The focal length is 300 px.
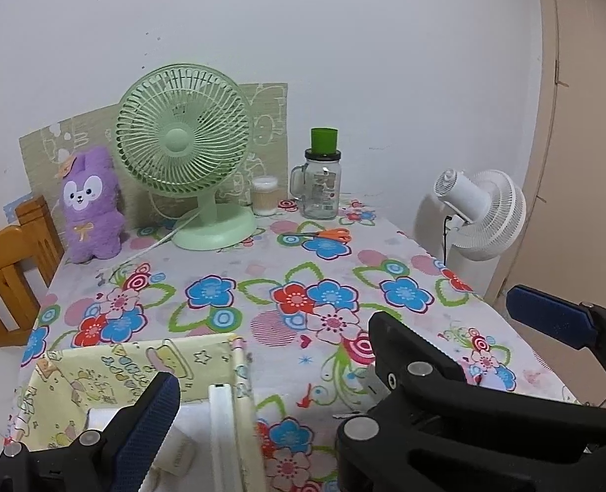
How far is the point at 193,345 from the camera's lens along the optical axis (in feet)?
0.724

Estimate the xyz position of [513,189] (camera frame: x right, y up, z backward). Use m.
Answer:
(0.575, 0.179, -0.683)

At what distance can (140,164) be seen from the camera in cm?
40.2

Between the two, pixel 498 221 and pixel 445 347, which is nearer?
pixel 445 347

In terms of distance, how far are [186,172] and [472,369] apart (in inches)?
18.40

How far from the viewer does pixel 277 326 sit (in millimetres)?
368

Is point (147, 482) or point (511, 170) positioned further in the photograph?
point (511, 170)

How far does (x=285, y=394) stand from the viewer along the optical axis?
283 millimetres

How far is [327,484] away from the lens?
200 millimetres

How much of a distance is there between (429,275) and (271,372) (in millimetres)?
312

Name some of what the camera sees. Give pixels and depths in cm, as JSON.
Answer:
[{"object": "yellow patterned fabric box", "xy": [194, 357], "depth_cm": 22.5}, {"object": "white bar", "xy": [227, 447], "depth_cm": 18.5}]

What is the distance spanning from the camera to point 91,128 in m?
0.475

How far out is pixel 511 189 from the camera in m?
0.687

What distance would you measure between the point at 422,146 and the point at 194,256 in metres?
0.699

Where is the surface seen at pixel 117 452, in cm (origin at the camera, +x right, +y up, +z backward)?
(-5.0, -5.3, -5.6)

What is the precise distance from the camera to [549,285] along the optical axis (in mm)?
989

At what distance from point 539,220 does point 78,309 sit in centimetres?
150.6

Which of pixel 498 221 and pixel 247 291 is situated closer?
pixel 247 291
